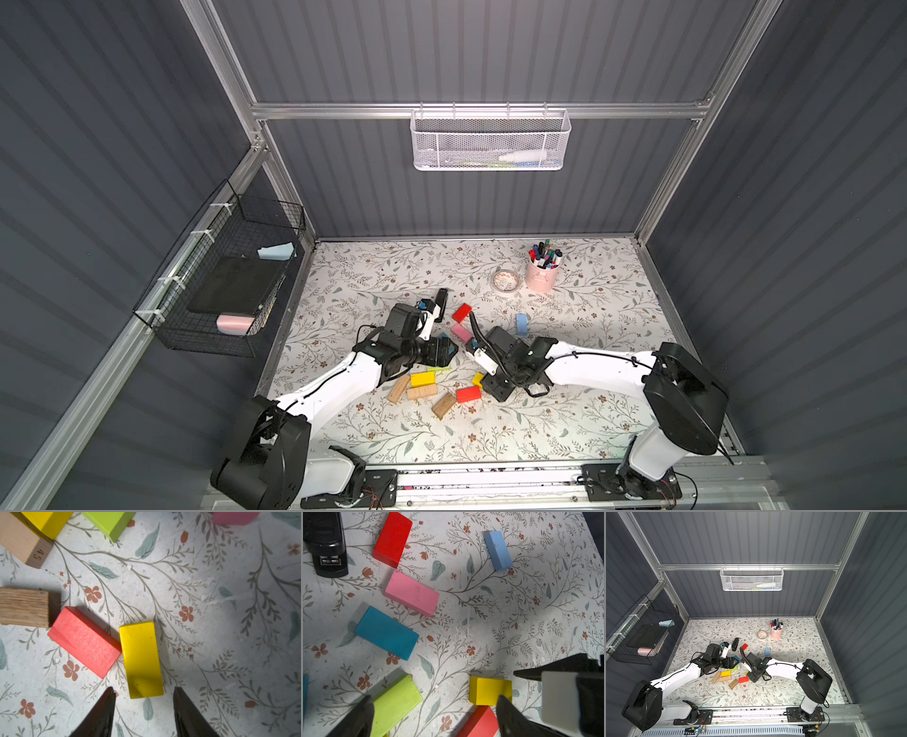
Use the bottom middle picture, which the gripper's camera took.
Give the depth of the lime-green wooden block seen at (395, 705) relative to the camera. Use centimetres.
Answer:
It's roughly 14.7 cm from the lens.
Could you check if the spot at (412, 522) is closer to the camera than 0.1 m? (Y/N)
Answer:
N
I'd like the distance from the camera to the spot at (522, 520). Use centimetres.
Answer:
Looks like 33.6 cm.
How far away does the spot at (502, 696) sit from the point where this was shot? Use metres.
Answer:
Estimated at 0.098 m.
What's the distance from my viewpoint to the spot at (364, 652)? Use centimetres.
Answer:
It's about 15.0 cm away.
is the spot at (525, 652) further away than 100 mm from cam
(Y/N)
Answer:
Y
